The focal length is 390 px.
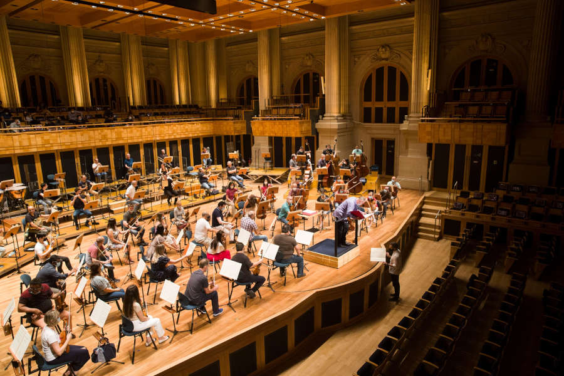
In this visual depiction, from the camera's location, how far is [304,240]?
8086 mm

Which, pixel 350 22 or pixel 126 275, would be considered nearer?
pixel 126 275

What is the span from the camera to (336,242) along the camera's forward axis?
29.7ft

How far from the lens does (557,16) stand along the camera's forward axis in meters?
12.8

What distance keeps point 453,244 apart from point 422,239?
6.28 ft

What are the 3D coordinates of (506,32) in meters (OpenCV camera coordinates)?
(8.38, -5.79, 14.38)

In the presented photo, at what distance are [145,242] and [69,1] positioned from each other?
27.5 ft

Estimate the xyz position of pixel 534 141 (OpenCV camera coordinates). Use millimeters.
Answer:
(8820, -1611, 13484)

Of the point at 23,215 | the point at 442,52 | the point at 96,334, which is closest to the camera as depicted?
the point at 96,334

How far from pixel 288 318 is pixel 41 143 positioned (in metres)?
13.0

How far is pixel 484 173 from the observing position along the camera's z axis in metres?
14.5

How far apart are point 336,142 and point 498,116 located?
717 centimetres

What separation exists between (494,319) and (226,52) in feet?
71.3

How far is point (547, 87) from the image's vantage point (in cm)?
1320

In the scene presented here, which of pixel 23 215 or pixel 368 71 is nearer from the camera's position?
pixel 23 215

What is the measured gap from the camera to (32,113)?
17734 mm

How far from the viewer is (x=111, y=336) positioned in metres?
6.63

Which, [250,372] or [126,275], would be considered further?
[126,275]

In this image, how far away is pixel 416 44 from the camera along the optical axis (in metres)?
15.7

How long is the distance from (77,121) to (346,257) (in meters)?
13.5

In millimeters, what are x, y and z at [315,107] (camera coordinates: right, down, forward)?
(1782, -4281, 20500)

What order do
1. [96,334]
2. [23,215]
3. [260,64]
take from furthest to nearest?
1. [260,64]
2. [23,215]
3. [96,334]

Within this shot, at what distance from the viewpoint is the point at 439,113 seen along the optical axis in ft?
51.8
